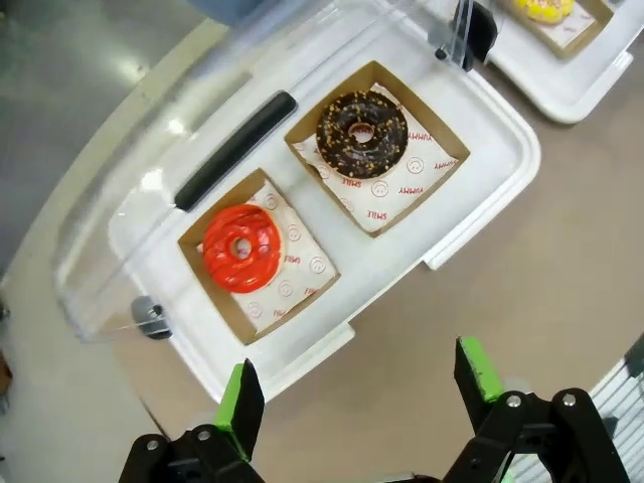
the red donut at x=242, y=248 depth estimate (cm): 38.3
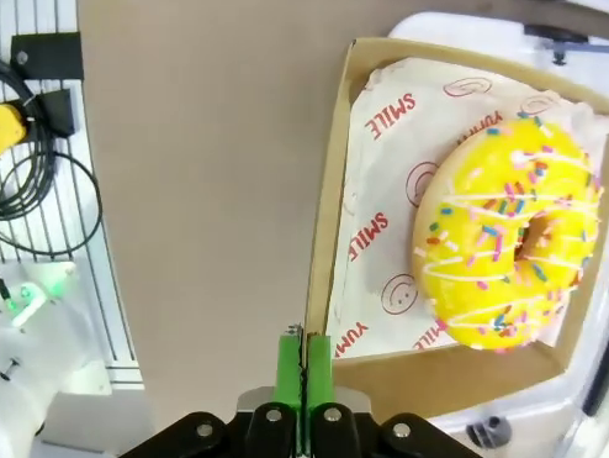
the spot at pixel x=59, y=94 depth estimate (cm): 46.5
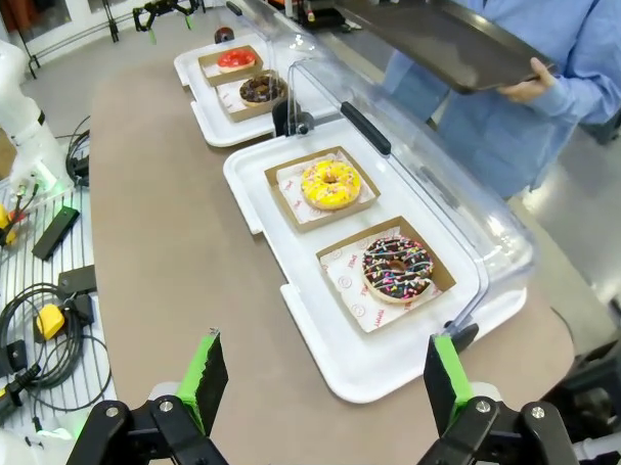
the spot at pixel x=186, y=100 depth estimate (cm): 77.7
